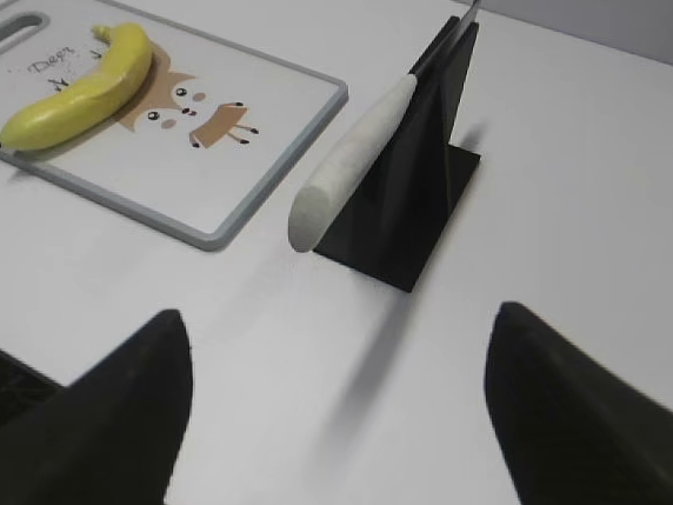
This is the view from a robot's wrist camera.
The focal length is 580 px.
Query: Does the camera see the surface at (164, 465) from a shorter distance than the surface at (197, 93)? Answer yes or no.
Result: yes
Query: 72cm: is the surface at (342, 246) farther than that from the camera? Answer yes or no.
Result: no
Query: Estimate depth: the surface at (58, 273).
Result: roughly 39cm
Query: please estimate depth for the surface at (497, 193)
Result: roughly 45cm
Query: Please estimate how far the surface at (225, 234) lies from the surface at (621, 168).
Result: roughly 33cm
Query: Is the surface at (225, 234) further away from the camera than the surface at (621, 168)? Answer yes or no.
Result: no
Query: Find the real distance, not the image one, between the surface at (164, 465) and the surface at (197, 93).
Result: roughly 45cm
